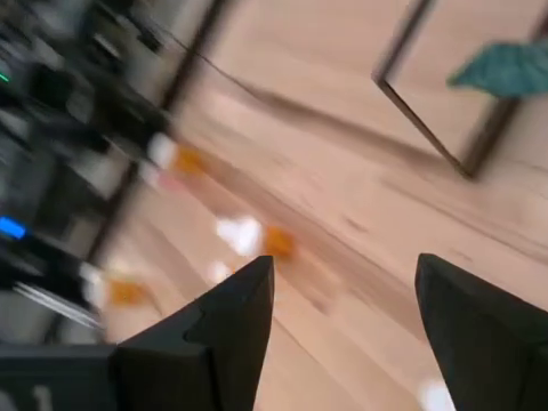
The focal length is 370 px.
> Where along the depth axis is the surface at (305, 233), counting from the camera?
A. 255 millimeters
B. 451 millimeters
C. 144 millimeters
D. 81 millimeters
B
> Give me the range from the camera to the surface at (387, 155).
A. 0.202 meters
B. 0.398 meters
B
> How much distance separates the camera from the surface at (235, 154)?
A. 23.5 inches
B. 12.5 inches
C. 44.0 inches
A
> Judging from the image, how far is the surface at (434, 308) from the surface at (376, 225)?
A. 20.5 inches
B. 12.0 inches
B
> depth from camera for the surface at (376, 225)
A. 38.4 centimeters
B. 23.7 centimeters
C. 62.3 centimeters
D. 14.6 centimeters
A
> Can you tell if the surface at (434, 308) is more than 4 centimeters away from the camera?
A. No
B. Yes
B
